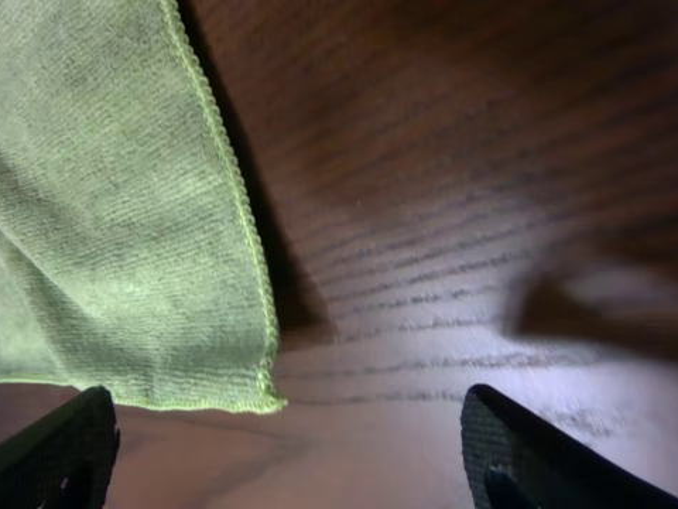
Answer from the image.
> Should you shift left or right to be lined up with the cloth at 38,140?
left
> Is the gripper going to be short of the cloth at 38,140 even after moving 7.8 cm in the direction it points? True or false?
true
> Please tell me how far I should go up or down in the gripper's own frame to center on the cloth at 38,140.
up by 3.7 cm
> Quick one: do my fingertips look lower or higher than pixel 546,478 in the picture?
higher
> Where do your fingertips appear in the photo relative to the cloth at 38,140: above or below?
below
